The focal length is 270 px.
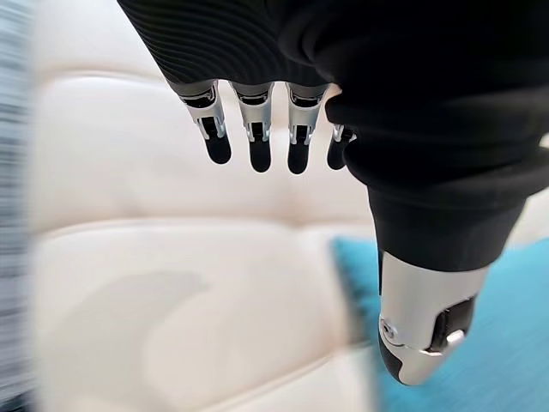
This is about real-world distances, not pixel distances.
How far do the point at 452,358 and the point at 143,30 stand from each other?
1.227 ft

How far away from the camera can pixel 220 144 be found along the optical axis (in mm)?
166

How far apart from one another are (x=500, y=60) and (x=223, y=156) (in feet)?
0.498

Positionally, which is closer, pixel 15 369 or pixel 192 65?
pixel 192 65

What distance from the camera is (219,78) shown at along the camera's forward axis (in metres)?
0.086

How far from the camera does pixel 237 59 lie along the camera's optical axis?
76 millimetres

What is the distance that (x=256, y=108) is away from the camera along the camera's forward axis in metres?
0.143

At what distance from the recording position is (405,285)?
2.67 inches

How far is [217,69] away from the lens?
0.081 metres

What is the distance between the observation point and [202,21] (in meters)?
0.064

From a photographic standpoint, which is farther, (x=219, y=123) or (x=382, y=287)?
(x=219, y=123)

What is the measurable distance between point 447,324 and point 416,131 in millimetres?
52

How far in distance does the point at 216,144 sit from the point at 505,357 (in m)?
0.355

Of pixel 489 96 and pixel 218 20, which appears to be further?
pixel 218 20

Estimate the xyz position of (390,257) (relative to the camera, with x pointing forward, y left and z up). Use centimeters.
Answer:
(6.7, -2.8, -0.9)

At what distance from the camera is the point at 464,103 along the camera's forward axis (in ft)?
0.143

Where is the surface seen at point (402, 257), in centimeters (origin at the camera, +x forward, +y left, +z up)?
(6.4, -2.9, -0.9)

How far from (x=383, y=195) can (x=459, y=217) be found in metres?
0.015

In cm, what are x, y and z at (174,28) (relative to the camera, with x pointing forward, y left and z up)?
(6.7, 2.6, 4.8)

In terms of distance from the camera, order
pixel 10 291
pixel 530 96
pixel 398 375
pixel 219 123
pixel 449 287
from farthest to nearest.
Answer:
pixel 10 291, pixel 219 123, pixel 398 375, pixel 449 287, pixel 530 96

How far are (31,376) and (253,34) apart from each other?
27.7 centimetres

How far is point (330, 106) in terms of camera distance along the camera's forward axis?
63 mm

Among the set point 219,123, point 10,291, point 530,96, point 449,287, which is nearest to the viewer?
point 530,96
